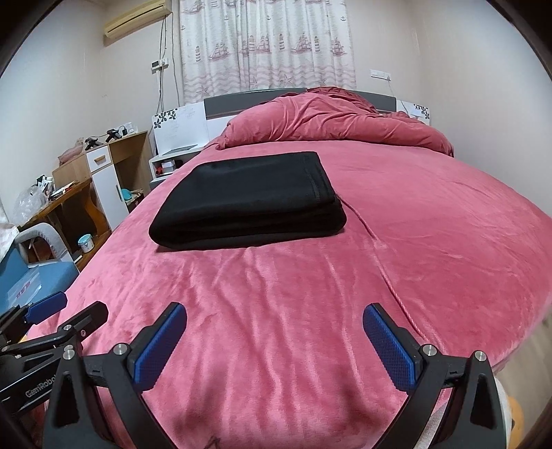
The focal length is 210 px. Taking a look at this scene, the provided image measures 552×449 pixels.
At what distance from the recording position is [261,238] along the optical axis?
1.040ft

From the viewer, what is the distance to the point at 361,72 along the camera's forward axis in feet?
4.876

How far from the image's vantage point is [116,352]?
5.6 centimetres

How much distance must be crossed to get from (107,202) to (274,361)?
5.489 feet

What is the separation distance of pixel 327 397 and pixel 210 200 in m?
0.294

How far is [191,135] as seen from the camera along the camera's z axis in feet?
5.624

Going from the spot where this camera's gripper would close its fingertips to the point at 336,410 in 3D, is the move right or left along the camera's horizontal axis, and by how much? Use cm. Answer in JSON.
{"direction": "right", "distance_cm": 5.1}

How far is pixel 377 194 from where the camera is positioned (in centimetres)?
42.7

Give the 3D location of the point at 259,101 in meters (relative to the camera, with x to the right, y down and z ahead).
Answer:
(-0.127, -1.227, 1.577)

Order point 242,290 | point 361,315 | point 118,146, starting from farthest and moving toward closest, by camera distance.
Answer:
1. point 118,146
2. point 242,290
3. point 361,315

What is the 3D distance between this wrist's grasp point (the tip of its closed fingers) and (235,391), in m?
0.103

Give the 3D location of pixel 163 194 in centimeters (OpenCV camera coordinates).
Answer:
(-33.4, -14.1, 57.5)

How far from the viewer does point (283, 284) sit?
0.253 metres

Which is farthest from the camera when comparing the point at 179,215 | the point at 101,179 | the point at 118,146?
the point at 118,146

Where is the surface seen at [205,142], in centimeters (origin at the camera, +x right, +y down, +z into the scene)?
(-63.5, -92.1, 175.8)

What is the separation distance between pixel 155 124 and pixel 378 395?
2.301 meters

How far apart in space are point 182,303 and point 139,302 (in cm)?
6.7

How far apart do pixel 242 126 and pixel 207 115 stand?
844 millimetres

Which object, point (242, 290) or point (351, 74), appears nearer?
point (242, 290)

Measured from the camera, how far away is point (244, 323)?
0.211 meters

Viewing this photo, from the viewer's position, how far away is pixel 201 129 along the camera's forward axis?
5.536 feet

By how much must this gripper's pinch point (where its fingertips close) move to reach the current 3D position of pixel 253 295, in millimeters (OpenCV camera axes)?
(-25, 27, 115)

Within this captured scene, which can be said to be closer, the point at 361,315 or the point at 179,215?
the point at 361,315

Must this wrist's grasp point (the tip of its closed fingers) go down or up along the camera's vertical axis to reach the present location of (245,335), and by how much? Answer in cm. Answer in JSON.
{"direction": "down", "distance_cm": 5.9}

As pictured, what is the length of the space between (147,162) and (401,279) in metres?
2.418

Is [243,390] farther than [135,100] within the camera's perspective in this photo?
No

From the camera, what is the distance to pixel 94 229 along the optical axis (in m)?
1.107
